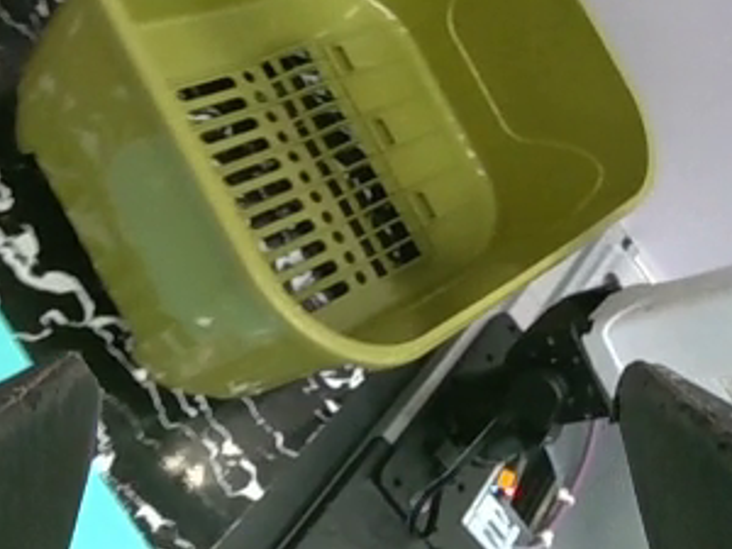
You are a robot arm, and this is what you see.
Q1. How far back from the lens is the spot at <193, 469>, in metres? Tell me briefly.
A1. The spot at <193, 469> lies at roughly 0.552 m from the camera.

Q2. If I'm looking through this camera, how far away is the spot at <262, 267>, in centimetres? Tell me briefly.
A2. The spot at <262, 267> is at a depth of 41.6 cm.

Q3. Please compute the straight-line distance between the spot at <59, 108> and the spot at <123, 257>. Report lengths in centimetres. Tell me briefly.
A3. From the spot at <59, 108> to the spot at <123, 257> it is 8.3 cm.

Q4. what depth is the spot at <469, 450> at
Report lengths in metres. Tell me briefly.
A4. The depth of the spot at <469, 450> is 0.647 m.

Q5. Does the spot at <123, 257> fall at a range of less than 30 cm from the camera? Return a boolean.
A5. false

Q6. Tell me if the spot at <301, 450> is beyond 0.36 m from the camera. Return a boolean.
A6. true

